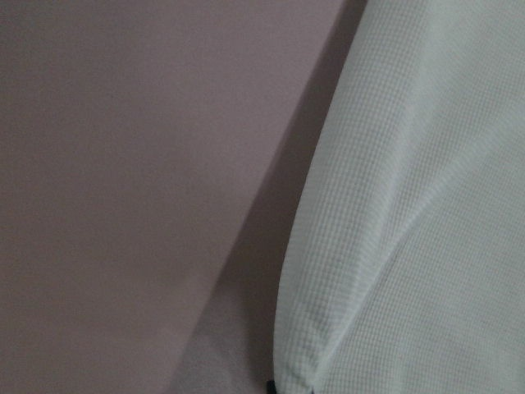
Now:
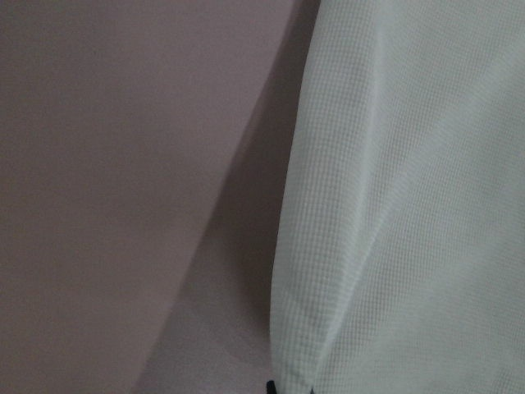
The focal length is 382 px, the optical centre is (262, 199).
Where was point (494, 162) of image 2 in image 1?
out of view
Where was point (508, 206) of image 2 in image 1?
out of view
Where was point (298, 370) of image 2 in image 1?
moved
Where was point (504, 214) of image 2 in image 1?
out of view
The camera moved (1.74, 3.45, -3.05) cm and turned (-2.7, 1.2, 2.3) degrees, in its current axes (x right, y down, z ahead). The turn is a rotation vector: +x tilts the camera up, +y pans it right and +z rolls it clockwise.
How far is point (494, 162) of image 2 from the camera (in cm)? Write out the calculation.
Same point in image 1: out of view, so can't triangulate
Depth ≈ 23.5 cm
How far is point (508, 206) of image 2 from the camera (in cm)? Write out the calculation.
Same point in image 1: out of view, so can't triangulate
Depth ≈ 23.8 cm
